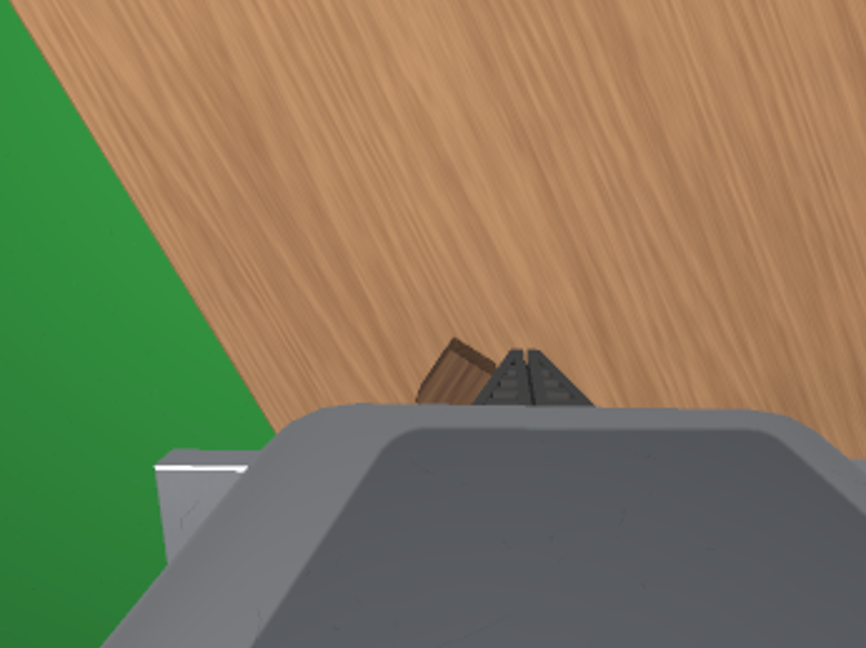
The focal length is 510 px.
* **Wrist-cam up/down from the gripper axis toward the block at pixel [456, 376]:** Down
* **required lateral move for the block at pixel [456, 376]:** Left
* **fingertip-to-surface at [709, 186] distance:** 12.1 cm
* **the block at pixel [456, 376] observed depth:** 21.4 cm
